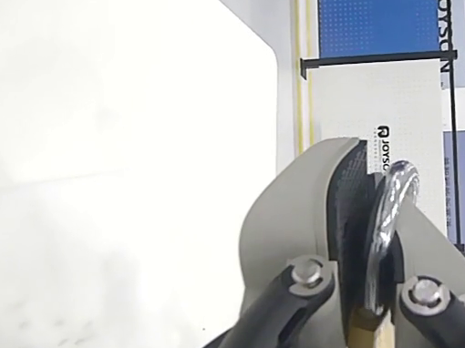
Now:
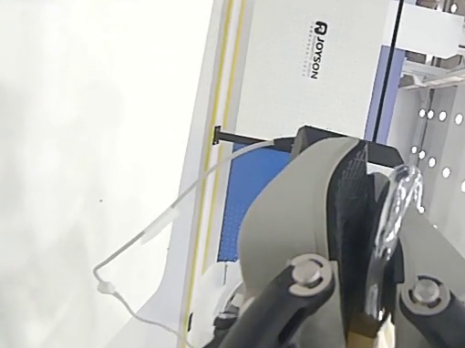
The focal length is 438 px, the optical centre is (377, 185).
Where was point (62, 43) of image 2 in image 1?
[156, 199]
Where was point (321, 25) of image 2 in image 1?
[383, 128]
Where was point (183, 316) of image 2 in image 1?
out of view
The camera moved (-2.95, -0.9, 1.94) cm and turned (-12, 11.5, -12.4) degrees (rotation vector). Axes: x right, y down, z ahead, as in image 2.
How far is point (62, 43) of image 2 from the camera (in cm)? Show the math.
Same point in image 1: (156, 199)
Lens distortion: too large to triangulate
Depth ≈ 31.5 cm
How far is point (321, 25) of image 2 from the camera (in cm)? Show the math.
Same point in image 1: (383, 128)
Lens distortion: small
Corrected for the turn = (383, 128) rotated by (12, -11.5, 12.4) degrees = (316, 22)
Parallax in x = 316 − 321 = -5 px, too small to triangulate
Depth ≈ 321.0 cm
